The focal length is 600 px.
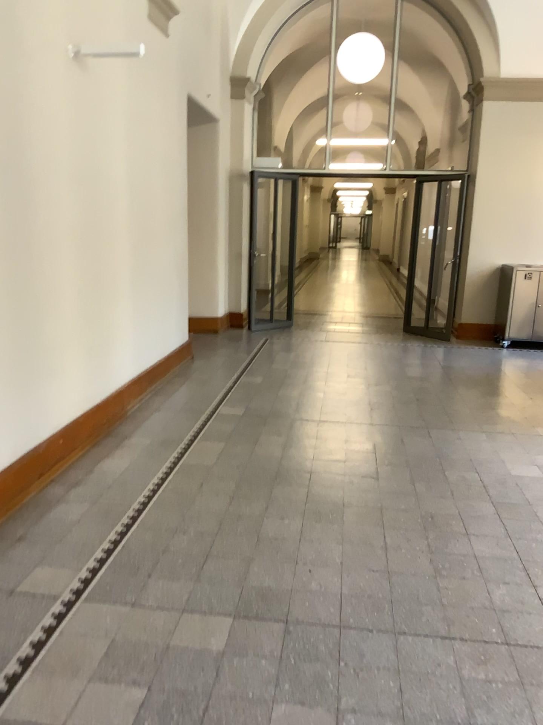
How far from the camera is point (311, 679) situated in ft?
6.48

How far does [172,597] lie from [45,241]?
2002 millimetres

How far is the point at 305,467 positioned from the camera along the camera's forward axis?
3693mm

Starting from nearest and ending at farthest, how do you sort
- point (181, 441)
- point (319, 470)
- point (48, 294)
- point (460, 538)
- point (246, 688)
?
point (246, 688) → point (460, 538) → point (48, 294) → point (319, 470) → point (181, 441)

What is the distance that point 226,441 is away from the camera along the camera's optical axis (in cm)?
408

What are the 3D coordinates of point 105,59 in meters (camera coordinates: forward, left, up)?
(3.96, 1.09, 1.94)

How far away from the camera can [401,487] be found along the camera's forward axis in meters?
3.45

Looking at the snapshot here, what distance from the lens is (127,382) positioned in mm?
4711

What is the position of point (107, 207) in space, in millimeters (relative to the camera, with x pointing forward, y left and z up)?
(4148, 1124, 1018)

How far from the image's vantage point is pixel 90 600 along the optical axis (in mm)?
2371

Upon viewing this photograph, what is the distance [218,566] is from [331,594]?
0.51 meters

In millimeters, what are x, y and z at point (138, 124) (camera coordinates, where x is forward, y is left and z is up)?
(4703, 1031, 1796)

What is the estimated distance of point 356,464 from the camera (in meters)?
3.76

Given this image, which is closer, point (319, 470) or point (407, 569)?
point (407, 569)

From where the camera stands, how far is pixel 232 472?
11.8ft

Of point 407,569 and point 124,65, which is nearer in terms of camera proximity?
point 407,569

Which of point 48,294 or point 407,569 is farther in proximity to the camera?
point 48,294

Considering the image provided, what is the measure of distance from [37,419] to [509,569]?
250 cm

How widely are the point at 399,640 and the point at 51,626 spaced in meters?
1.27

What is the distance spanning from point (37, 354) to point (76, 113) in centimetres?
148

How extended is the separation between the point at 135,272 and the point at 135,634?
3.14 m

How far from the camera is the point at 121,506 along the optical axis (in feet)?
10.3

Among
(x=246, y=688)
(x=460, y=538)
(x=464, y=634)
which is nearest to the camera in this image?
(x=246, y=688)
